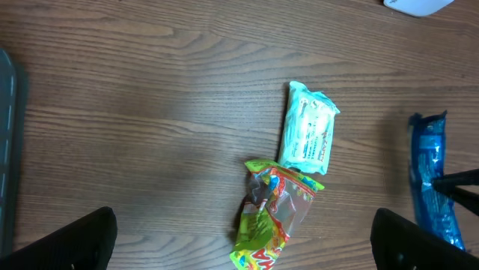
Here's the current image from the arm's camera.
**Tell me how wide the packet located at (304,151) is.**
Around 69 millimeters.

**i need the depth for the packet located at (304,151)**
Around 341 millimeters.

**How long do you think the packet located at (304,151) is?**
Around 113 millimeters.

